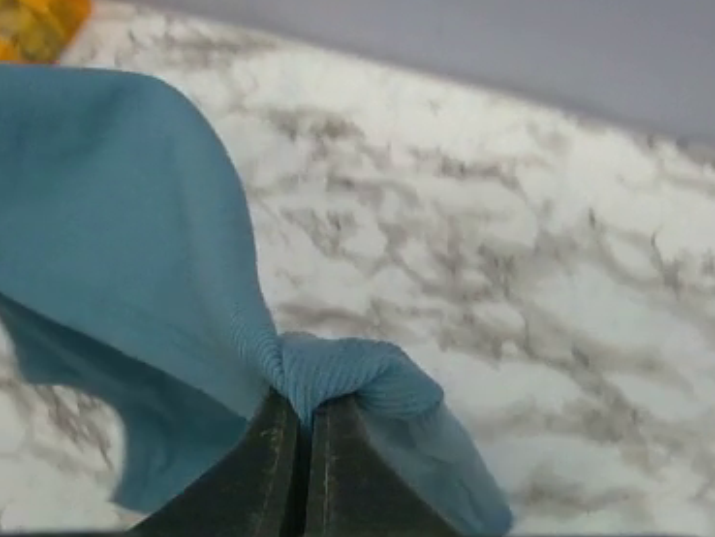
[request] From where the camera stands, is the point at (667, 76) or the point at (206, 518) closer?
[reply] point at (206, 518)
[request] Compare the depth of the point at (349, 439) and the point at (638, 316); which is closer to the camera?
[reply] point at (349, 439)
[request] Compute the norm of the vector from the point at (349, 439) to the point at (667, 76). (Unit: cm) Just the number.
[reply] 54.9
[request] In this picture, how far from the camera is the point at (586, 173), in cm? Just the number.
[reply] 63.2
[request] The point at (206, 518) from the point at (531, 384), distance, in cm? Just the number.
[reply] 51.4
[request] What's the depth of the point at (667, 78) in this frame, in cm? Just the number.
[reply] 57.9
